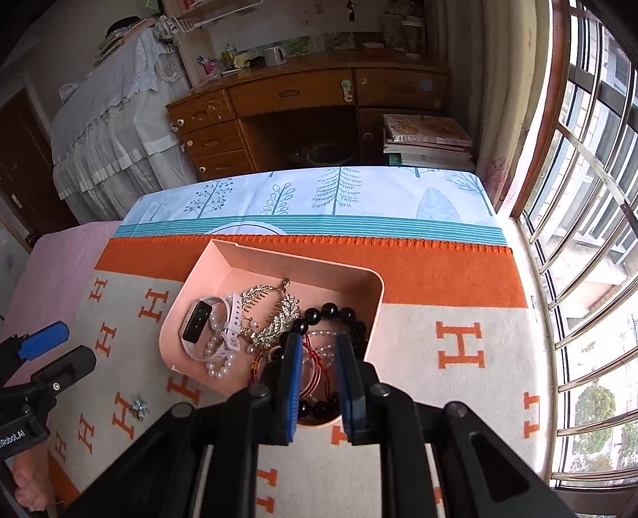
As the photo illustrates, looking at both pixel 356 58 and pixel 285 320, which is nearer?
pixel 285 320

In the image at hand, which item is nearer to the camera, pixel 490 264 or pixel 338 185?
pixel 490 264

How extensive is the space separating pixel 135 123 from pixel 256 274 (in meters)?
1.181

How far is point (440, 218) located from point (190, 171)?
53.80 inches

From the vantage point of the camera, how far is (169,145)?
1030 millimetres

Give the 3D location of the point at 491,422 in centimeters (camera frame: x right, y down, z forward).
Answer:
(14.6, 13.3, 14.0)

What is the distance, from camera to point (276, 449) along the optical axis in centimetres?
16.1

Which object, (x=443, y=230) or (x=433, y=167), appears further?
(x=433, y=167)

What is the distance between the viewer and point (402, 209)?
11.70 inches

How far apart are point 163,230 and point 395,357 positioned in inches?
15.02

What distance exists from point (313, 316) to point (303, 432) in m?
0.099

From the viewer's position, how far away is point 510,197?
0.473 metres

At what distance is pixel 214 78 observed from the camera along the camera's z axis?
0.947m

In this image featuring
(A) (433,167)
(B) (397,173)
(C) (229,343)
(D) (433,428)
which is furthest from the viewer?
(A) (433,167)

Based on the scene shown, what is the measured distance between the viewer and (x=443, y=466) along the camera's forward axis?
0.150 ft

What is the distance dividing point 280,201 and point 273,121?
100.3 cm

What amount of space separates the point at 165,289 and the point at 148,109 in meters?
1.151

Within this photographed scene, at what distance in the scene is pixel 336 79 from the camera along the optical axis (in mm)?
728

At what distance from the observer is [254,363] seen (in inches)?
7.94

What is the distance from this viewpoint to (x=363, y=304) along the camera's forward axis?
0.713ft

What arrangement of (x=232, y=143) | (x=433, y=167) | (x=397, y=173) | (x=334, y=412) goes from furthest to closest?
1. (x=232, y=143)
2. (x=433, y=167)
3. (x=397, y=173)
4. (x=334, y=412)

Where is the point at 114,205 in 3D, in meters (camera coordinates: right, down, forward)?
(-1.303, -0.366, 1.211)

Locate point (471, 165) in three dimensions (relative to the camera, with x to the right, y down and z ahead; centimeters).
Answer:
(44.0, -27.8, 60.3)
